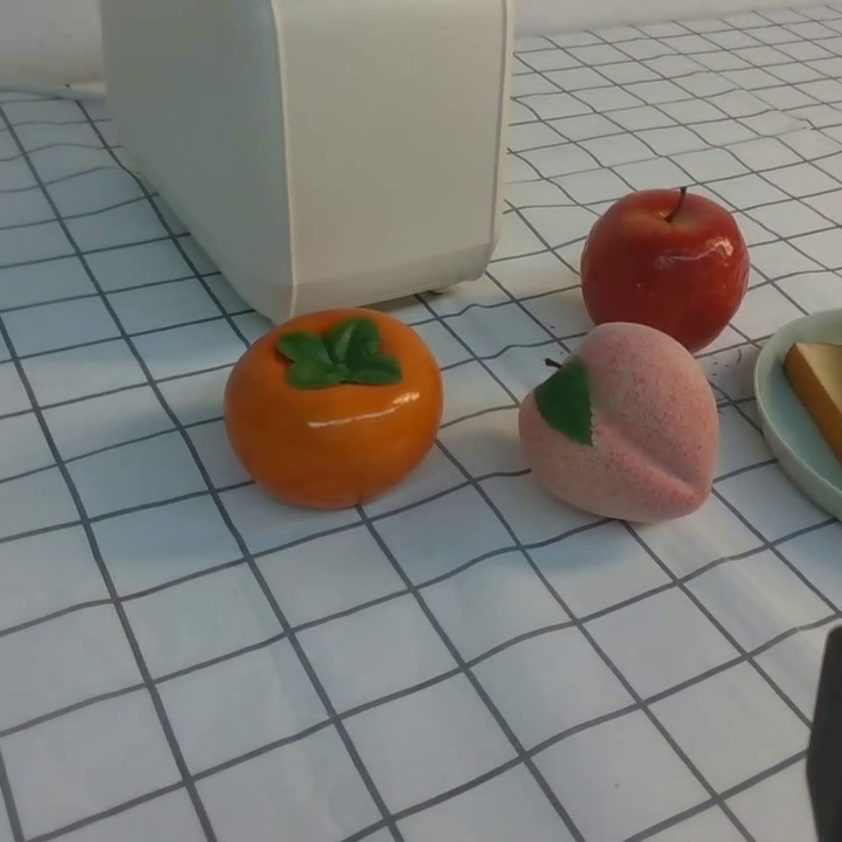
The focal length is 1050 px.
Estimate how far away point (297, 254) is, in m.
0.47
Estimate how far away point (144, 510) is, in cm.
40.7
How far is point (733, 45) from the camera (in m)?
0.97
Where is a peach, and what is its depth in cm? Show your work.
Pixel: (619, 422)
Edge pixels: (521, 406), (716, 434)
Apparent span = √((716 - 521)² + (434 - 406)²) = 197 px
Physical span ≈ 7.6 cm
Depth = focal length × physical span / apparent span = 1050 × 7.6 / 197 = 40.5 cm
